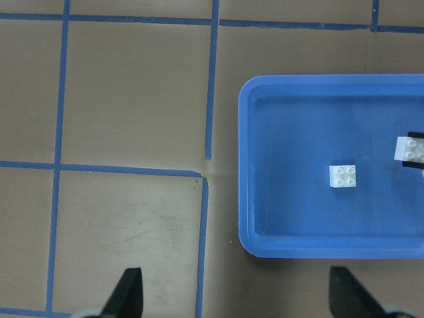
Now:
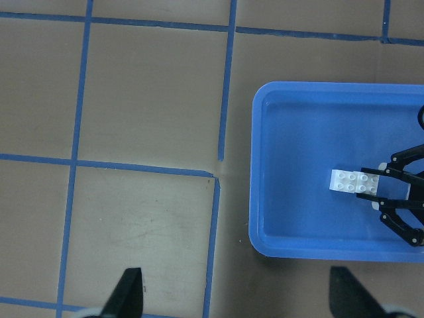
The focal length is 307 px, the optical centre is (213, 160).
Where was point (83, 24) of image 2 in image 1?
[60, 22]
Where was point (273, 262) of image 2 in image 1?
[266, 262]
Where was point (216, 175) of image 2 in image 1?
[204, 175]
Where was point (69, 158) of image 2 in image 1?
[52, 162]
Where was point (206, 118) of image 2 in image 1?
[191, 116]
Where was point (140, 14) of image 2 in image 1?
[119, 10]
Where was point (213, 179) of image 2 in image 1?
[201, 179]
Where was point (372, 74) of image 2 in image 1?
[363, 64]
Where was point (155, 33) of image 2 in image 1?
[135, 29]
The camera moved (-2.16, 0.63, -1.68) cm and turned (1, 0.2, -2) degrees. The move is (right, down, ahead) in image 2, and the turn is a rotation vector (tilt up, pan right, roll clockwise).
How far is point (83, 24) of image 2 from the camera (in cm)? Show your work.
Match in image 1: (60, 22)
Lens distortion: small
Without the rotation = (60, 22) rotated by (-1, -0.2, 2) degrees = (65, 23)
Parallax in x = 65 − 83 = -18 px
Pixels from centre = 65 − 213 = -148 px
Depth = (focal length × move right − pixels from centre × move ahead) ÷ parallax = (307 × (-2.16) − (-148) × (-1.68)) ÷ (-18) = (-663.12 − 248.64) ÷ (-18) = -911.76 ÷ (-18) = 50.7 cm
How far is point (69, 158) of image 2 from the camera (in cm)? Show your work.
Match in image 1: (52, 162)
Lens distortion: small
Without the rotation = (52, 162) rotated by (-1, -0.2, 2) degrees = (51, 162)
Parallax in x = 51 − 69 = -18 px
Pixels from centre = 51 − 213 = -162 px
Depth = (focal length × move right − pixels from centre × move ahead) ÷ parallax = (307 × (-2.16) − (-162) × (-1.68)) ÷ (-18) = (-663.12 − 272.16) ÷ (-18) = -935.28 ÷ (-18) = 52.0 cm
